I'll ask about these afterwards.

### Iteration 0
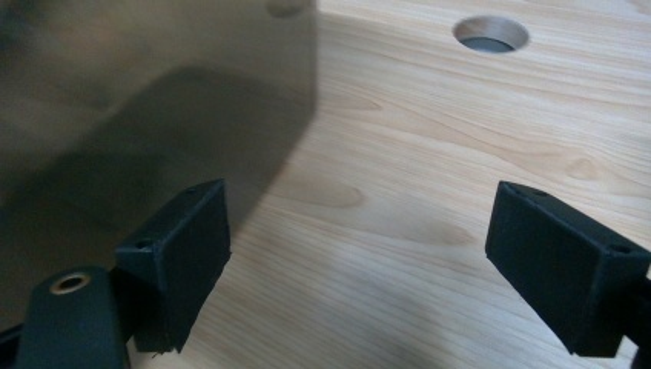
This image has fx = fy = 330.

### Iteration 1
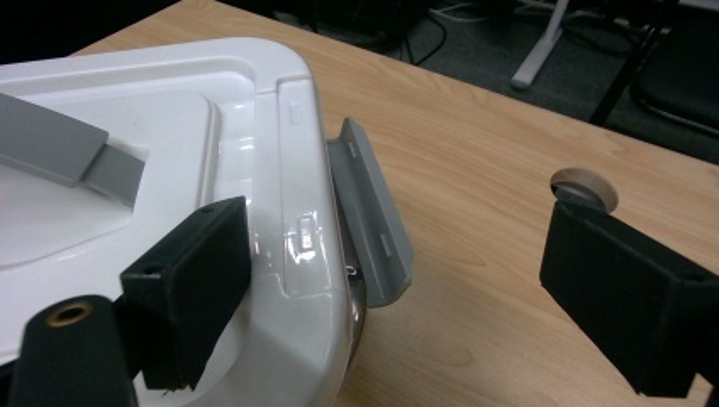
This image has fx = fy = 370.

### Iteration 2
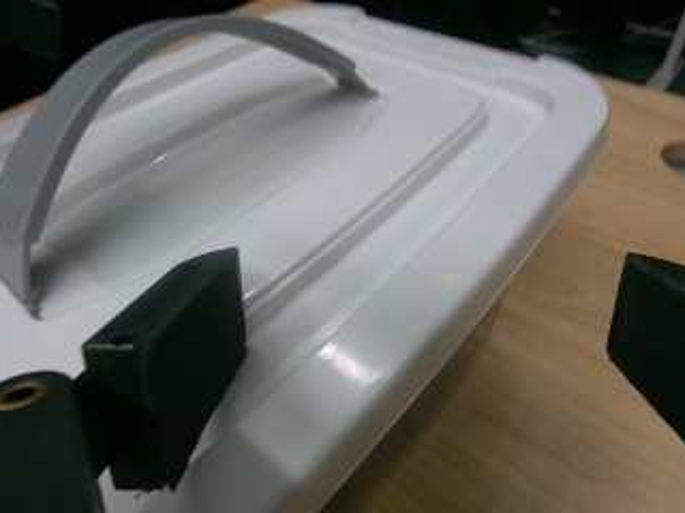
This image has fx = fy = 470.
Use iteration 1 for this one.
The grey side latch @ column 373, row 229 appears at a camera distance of 14 centimeters.
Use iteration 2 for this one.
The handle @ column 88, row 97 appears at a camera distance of 10 centimeters.
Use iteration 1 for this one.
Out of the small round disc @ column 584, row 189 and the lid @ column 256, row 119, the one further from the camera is the small round disc.
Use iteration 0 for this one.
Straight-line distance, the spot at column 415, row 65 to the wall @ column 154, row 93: 17 centimeters.
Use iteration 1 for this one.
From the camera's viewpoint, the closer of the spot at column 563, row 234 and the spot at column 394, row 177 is the spot at column 563, row 234.
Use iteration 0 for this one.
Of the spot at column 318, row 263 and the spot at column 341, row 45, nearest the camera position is the spot at column 318, row 263.
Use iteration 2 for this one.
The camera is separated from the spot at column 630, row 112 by 37 centimeters.
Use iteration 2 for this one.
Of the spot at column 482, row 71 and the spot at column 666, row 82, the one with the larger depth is the spot at column 666, row 82.
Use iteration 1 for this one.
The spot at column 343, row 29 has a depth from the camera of 159 centimeters.
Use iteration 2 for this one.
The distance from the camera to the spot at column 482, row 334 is 25 centimeters.
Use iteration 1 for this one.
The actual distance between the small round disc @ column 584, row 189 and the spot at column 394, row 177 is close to 16 centimeters.
